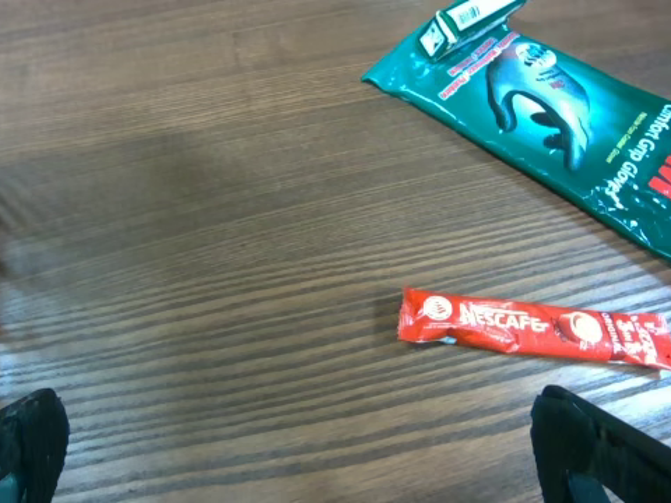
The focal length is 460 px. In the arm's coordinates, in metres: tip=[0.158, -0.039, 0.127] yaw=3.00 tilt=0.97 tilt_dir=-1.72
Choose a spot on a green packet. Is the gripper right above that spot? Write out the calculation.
Green packet: pixel (643, 159)
Going straight down, the gripper lands at: (293, 465)
Offset right in the picture ≈ 0.230 m
Offset up in the picture ≈ 0.186 m
Picture right, in the arm's axes = (cos(yaw), sin(yaw)) = (cos(3.00), sin(3.00)) = (-0.990, 0.141)
Picture up, in the arm's axes = (-sin(yaw), cos(yaw)) = (-0.141, -0.990)
Move = offset right × picture right + offset up × picture up = 0.230 × (-0.990, 0.141) + 0.186 × (-0.141, -0.990) = (-0.254, -0.152) m
Goal = tip + move = (0.158, -0.039) + (-0.254, -0.152) = (-0.096, -0.191) m
Distance to move = √((-0.254)² + (-0.152)²) = 0.296 m
Lined up (within 0.02 m)? 0.296 ≥ 0.02, so no
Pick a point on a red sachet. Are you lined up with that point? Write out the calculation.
Red sachet: pixel (501, 326)
Going straight down, the gripper lands at: (293, 465)
Offset right in the picture ≈ 0.111 m
Offset up in the picture ≈ 0.069 m
Picture right, in the arm's axes = (cos(yaw), sin(yaw)) = (cos(3.00), sin(3.00)) = (-0.990, 0.141)
Picture up, in the arm's axes = (-sin(yaw), cos(yaw)) = (-0.141, -0.990)
Move = offset right × picture right + offset up × picture up = 0.111 × (-0.990, 0.141) + 0.069 × (-0.141, -0.990) = (-0.120, -0.053) m
Goal = tip + move = (0.158, -0.039) + (-0.120, -0.053) = (0.038, -0.092) m
Distance to move = √((-0.120)² + (-0.053)²) = 0.131 m
Lined up (within 0.02 m)? 0.131 ≥ 0.02, so no
